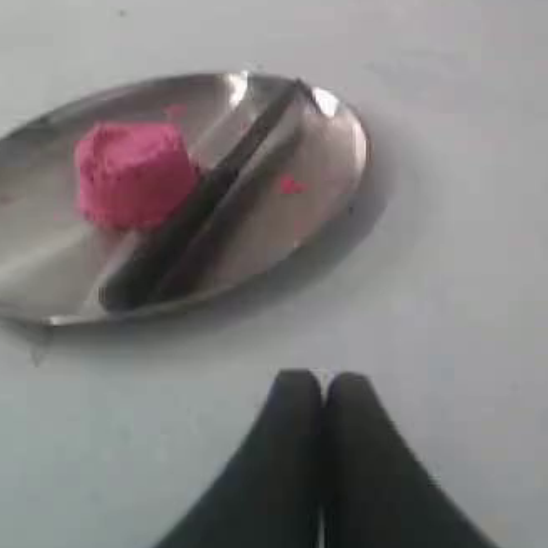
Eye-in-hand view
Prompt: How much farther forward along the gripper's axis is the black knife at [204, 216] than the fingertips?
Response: 325 millimeters.

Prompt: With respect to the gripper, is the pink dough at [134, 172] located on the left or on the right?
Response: Left.

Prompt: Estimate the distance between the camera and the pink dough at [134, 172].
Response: 443 millimeters.

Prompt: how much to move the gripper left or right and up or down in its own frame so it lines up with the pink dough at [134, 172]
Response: Left 95 millimeters; down 64 millimeters.

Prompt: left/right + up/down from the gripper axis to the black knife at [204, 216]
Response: Left 59 millimeters; down 90 millimeters.

